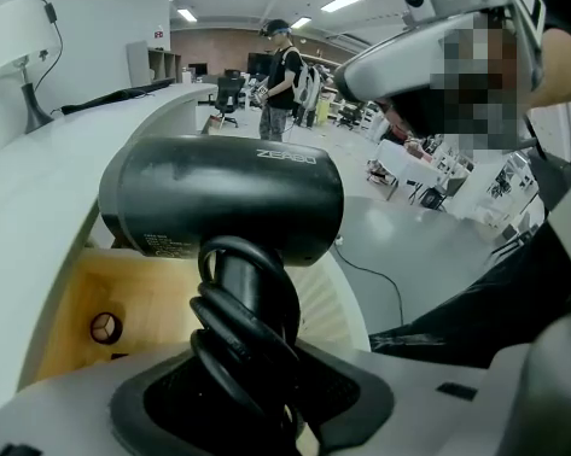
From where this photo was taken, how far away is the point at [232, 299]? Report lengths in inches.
3.2

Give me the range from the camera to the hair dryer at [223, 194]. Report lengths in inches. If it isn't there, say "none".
3.6

